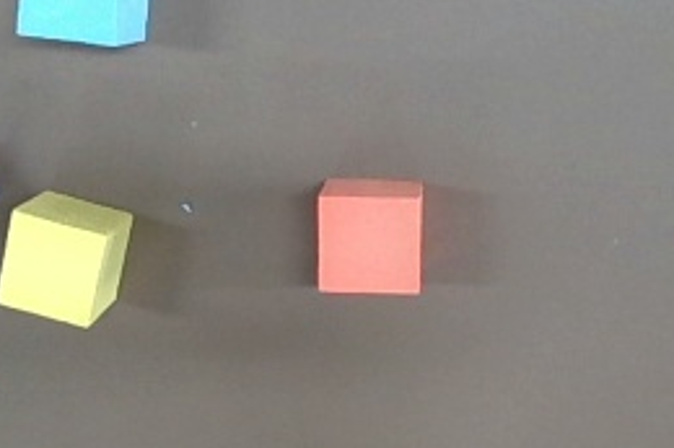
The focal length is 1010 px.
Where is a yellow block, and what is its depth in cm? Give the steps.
Location: (66, 242)
Edge pixels: (49, 316), (78, 200)
Apparent size = √((78 − 49)² + (316 − 200)²) = 120 px
True size ≈ 7.5 cm
Depth = focal length × true size ÷ apparent size = 1010 × 7.5 ÷ 120 = 63.1 cm
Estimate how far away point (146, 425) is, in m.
0.703
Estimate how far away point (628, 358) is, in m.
0.677
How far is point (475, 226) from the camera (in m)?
0.657
